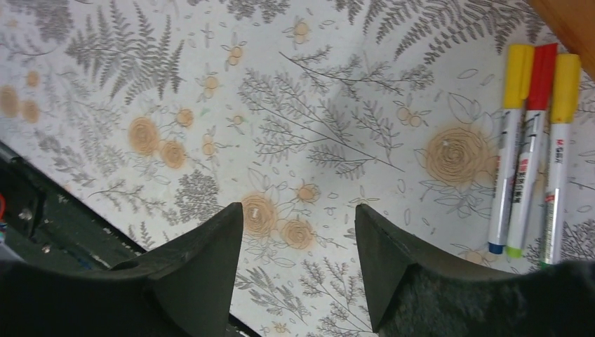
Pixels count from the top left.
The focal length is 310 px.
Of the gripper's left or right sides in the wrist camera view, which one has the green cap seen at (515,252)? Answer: right
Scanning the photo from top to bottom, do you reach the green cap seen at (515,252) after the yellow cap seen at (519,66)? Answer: yes
